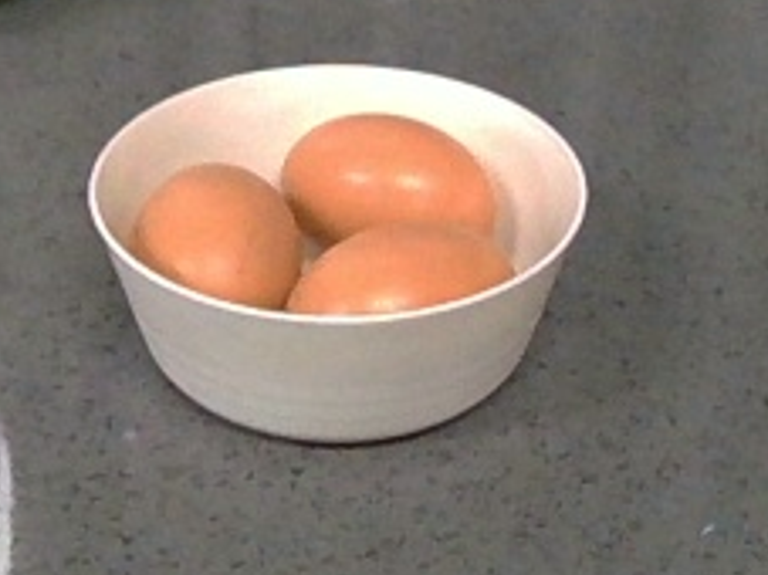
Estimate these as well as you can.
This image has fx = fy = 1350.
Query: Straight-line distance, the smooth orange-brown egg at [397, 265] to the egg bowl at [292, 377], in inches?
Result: Around 1.3in.
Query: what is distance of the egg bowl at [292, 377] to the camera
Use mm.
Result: Around 285mm.
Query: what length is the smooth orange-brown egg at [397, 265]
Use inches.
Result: Around 1.8in.
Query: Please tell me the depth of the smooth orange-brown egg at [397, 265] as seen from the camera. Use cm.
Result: Around 29.2cm.
